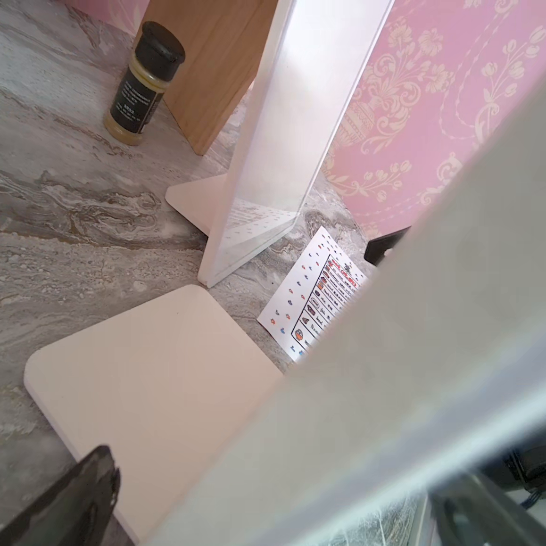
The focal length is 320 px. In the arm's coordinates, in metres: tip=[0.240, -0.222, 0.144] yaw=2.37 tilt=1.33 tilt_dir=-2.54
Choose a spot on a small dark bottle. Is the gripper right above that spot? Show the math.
Small dark bottle: pixel (157, 57)
Going straight down, the gripper lands at: (111, 528)
Error right in the image ~ -0.101 m, ignoring height (the point only appears right of the landing spot because of the viewpoint)
Error up in the image ~ 0.305 m
Image right, in the arm's axes = (cos(yaw), sin(yaw)) = (cos(2.37), sin(2.37)) = (-0.717, 0.697)
Image up, in the arm's axes = (-sin(yaw), cos(yaw)) = (-0.697, -0.717)
Move = error right * image right + error up * image up = -0.101 * (-0.717, 0.697) + 0.305 * (-0.697, -0.717) = (-0.140, -0.289) m
Target = tip + move = (0.240, -0.222) + (-0.140, -0.289) = (0.100, -0.511) m
Length of the move = sqrt((-0.140)**2 + (-0.289)**2) = 0.321 m
Lined up (within 0.02 m)? 0.321 >= 0.02, so no
